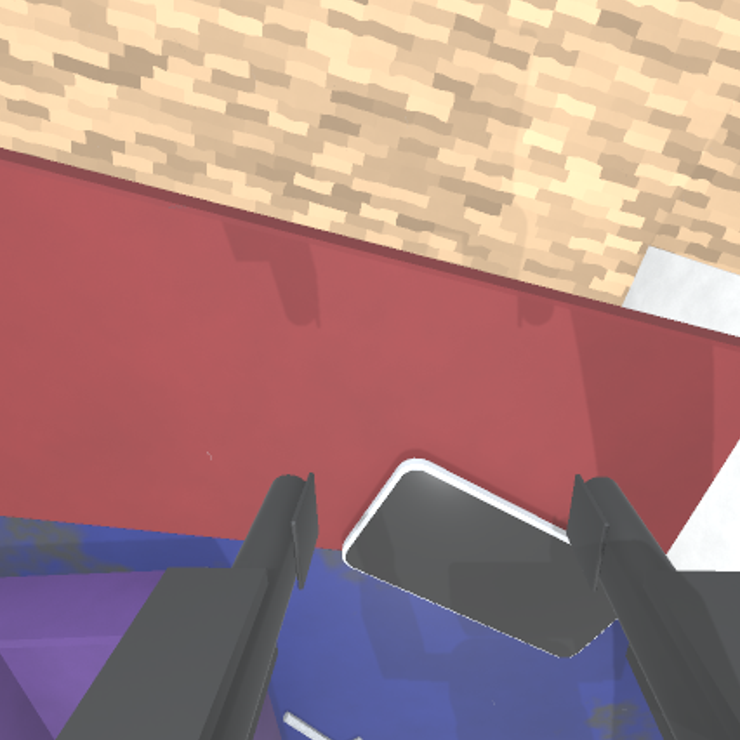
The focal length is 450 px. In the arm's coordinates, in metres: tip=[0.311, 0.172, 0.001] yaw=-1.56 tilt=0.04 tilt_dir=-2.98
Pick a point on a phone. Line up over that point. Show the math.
Phone: at (478, 560)
Going straight down, the gripper lands at: (433, 400)
Offset right in the image ≈ 0.026 m
Offset up in the image ≈ -0.090 m
Image right, in the arm's axes = (cos(yaw), sin(yaw)) = (cos(-1.56), sin(-1.56)) = (0.011, -1.000)
Image up, in the arm's axes = (-sin(yaw), cos(yaw)) = (1.000, 0.011)
Move = offset right × image right + offset up × image up = 0.026 × (0.011, -1.000) + (-0.090) × (1.000, 0.011) = (-0.090, -0.027) m
Target = tip + move = (0.311, 0.172) + (-0.090, -0.027) = (0.221, 0.145) m
Distance to move = √((-0.090)² + (-0.027)²) = 0.094 m
Lined up before moving (within 0.02 m)? 0.094 ≥ 0.02, so no
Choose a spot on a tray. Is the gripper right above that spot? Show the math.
Tray: at (37, 683)
Going straight down, the gripper lands at: (433, 400)
Offset right in the image ≈ -0.246 m
Offset up in the image ≈ -0.202 m
Image right, in the arm's axes = (cos(yaw), sin(yaw)) = (cos(-1.56), sin(-1.56)) = (0.011, -1.000)
Image up, in the arm's axes = (-sin(yaw), cos(yaw)) = (1.000, 0.011)
Move = offset right × image right + offset up × image up = -0.246 × (0.011, -1.000) + (-0.202) × (1.000, 0.011) = (-0.205, 0.244) m
Target = tip + move = (0.311, 0.172) + (-0.205, 0.244) = (0.106, 0.416) m
Distance to move = √((-0.205)² + 0.244²) = 0.319 m
Lined up (within 0.02 m)? 0.319 ≥ 0.02, so no
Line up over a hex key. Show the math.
Hex key: at (322, 737)
Going straight down, the gripper lands at: (433, 400)
Offset right in the image ≈ -0.070 m
Offset up in the image ≈ -0.260 m
Image right, in the arm's axes = (cos(yaw), sin(yaw)) = (cos(-1.56), sin(-1.56)) = (0.011, -1.000)
Image up, in the arm's axes = (-sin(yaw), cos(yaw)) = (1.000, 0.011)
Move = offset right × image right + offset up × image up = -0.070 × (0.011, -1.000) + (-0.260) × (1.000, 0.011) = (-0.261, 0.067) m
Target = tip + move = (0.311, 0.172) + (-0.261, 0.067) = (0.050, 0.239) m
Distance to move = √((-0.261)² + 0.067²) = 0.269 m
Lined up before moving (within 0.02 m)? 0.269 ≥ 0.02, so no
